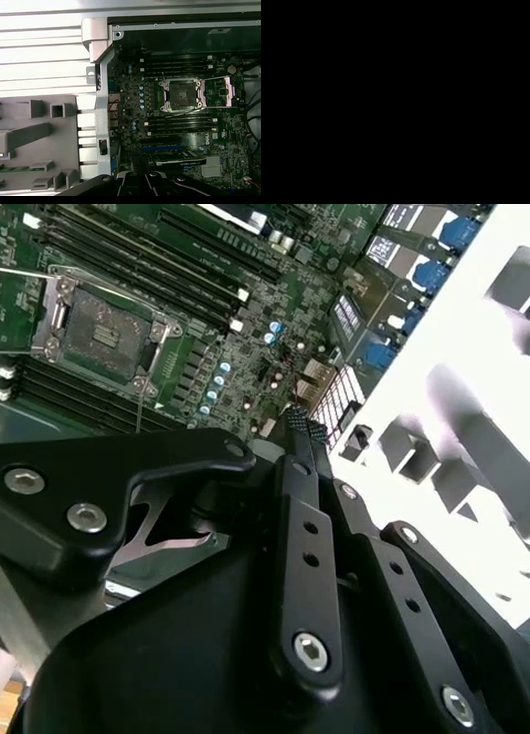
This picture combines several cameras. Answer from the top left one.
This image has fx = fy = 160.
How far off is point 161,31 from whoever took this picture?
8.7 inches
Distance between the cpu socket at 181,95 and the motherboard at 134,123 please
4.7 inches
Looking at this photo, what's the depth of the motherboard at 134,123?
13.7 inches
Need depth of the cpu socket at 181,95 from the camera.
14.1 inches
I'd like the distance from the camera to point 117,94.
12.9 inches
Camera distance of point 258,89?
14.8 inches
